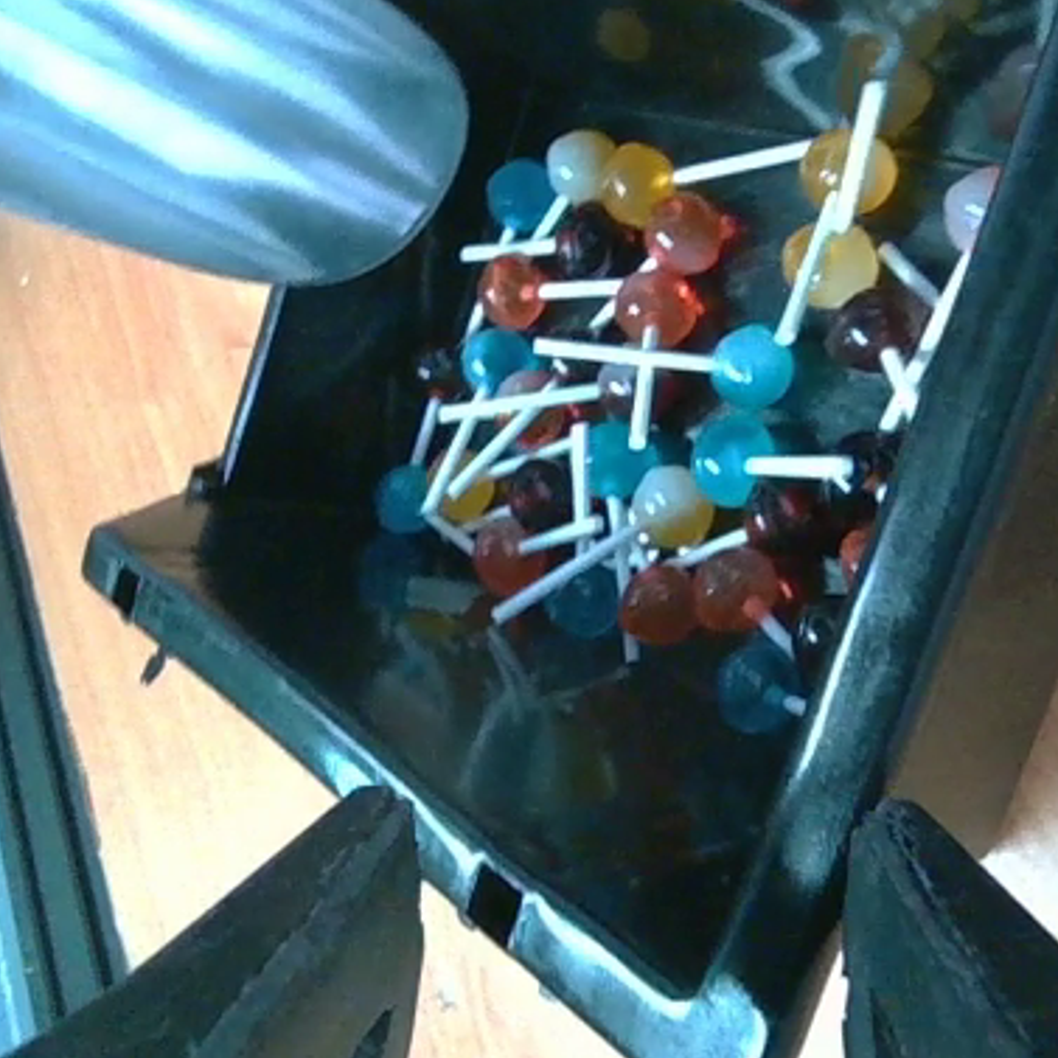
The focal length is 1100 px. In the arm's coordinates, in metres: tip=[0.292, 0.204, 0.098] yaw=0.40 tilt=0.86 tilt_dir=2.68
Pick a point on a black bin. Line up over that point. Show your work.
Black bin: pixel (649, 851)
Spot straight below the gripper: (988, 776)
Offset right in the image ~ -0.018 m
Offset up in the image ~ -0.005 m
Image right, in the arm's axes = (cos(yaw), sin(yaw)) = (cos(0.40), sin(0.40)) = (0.921, 0.389)
Image up, in the arm's axes = (-sin(yaw), cos(yaw)) = (-0.389, 0.921)
Move = offset right * image right + offset up * image up = -0.018 * (0.921, 0.389) + (-0.005) * (-0.389, 0.921) = (-0.015, -0.012) m
New position = tip + move = (0.292, 0.204) + (-0.015, -0.012) = (0.277, 0.192) m
Distance to move = sqrt((-0.015)**2 + (-0.012)**2) = 0.019 m
Lined up before the move (within 0.02 m)? 0.019 < 0.02, so yes
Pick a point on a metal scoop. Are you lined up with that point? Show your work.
Metal scoop: pixel (1, 7)
Spot straight below the gripper: (988, 776)
Offset right in the image ~ -0.097 m
Offset up in the image ~ 0.106 m
Image right, in the arm's axes = (cos(yaw), sin(yaw)) = (cos(0.40), sin(0.40)) = (0.921, 0.389)
Image up, in the arm's axes = (-sin(yaw), cos(yaw)) = (-0.389, 0.921)
Move = offset right * image right + offset up * image up = -0.097 * (0.921, 0.389) + 0.106 * (-0.389, 0.921) = (-0.131, 0.060) m
New position = tip + move = (0.292, 0.204) + (-0.131, 0.060) = (0.161, 0.264) m
Distance to move = sqrt((-0.131)**2 + 0.060**2) = 0.144 m
Lined up (within 0.02 m)? 0.144 >= 0.02, so no
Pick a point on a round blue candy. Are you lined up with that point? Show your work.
Round blue candy: pixel (731, 436)
Spot straight below the gripper: (988, 776)
Offset right in the image ~ -0.034 m
Offset up in the image ~ 0.052 m
Image right, in the arm's axes = (cos(yaw), sin(yaw)) = (cos(0.40), sin(0.40)) = (0.921, 0.389)
Image up, in the arm's axes = (-sin(yaw), cos(yaw)) = (-0.389, 0.921)
Move = offset right * image right + offset up * image up = -0.034 * (0.921, 0.389) + 0.052 * (-0.389, 0.921) = (-0.052, 0.035) m
New position = tip + move = (0.292, 0.204) + (-0.052, 0.035) = (0.240, 0.239) m
Distance to move = sqrt((-0.052)**2 + 0.035**2) = 0.063 m
Lined up (within 0.02 m)? 0.063 >= 0.02, so no
